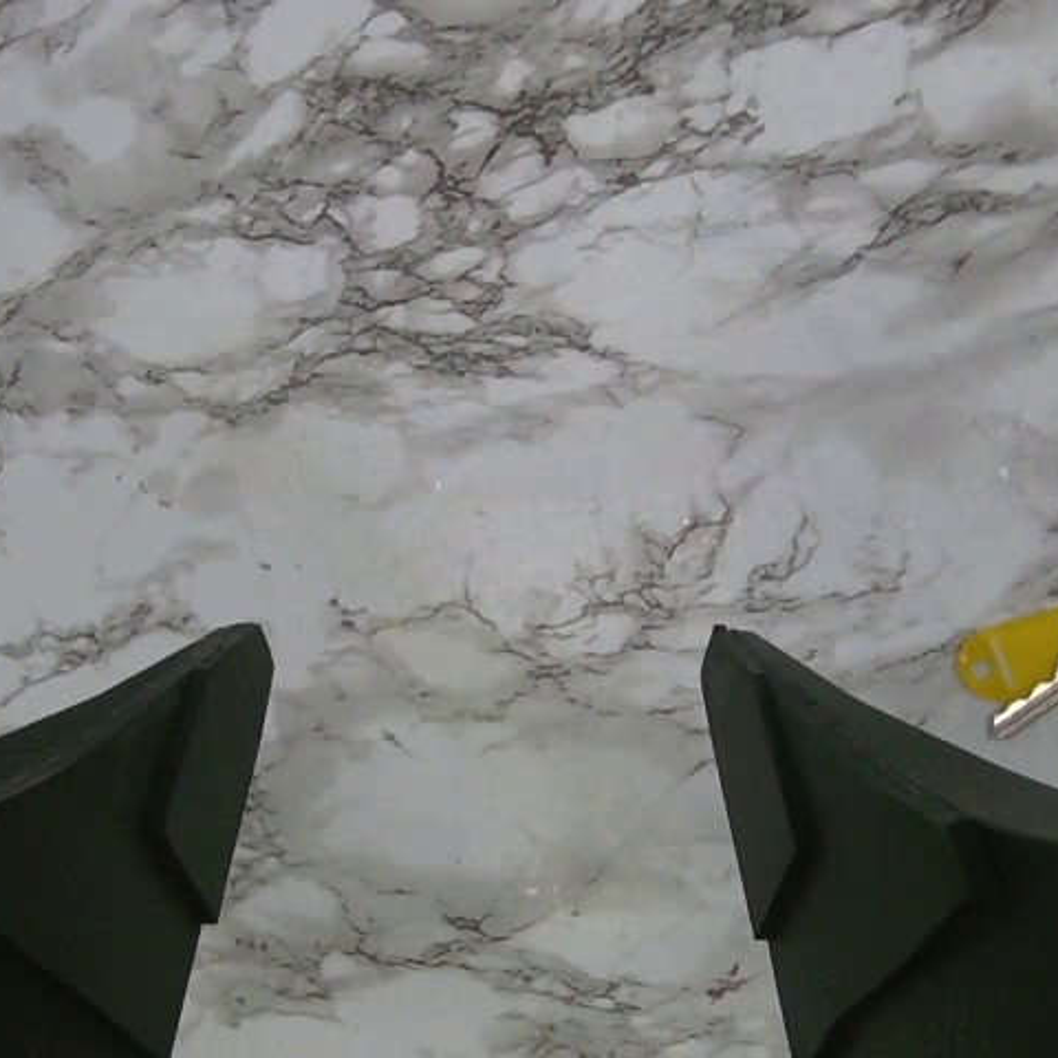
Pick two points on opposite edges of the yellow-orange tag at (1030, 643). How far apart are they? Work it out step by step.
True span ≈ 1.9 cm
Edge pixels: (1022, 618), (1043, 680)
Apparent span = sqrt((1043 - 1022)^2 + (680 - 618)^2) = 65 px
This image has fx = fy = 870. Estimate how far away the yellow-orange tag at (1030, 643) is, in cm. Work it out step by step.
Distance from the camera = focal length * true span / apparent span = 870 * 1.9 / 65 = 25.4 cm
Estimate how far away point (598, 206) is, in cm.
30.4
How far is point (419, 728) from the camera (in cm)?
30.8
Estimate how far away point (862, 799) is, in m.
0.082
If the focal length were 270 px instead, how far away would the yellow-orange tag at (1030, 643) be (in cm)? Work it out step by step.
Distance from the camera = focal length * true span / apparent span = 270 * 1.9 / 65 = 7.9 cm
